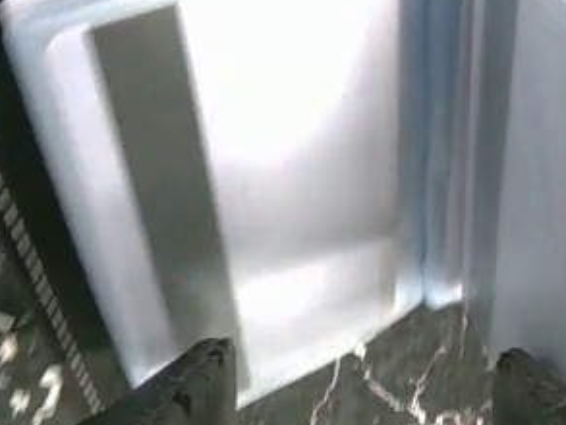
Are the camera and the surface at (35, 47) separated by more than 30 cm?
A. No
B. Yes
A
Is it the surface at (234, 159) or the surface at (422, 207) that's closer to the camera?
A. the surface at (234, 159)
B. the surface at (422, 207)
A
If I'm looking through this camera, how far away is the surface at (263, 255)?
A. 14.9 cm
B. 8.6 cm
A
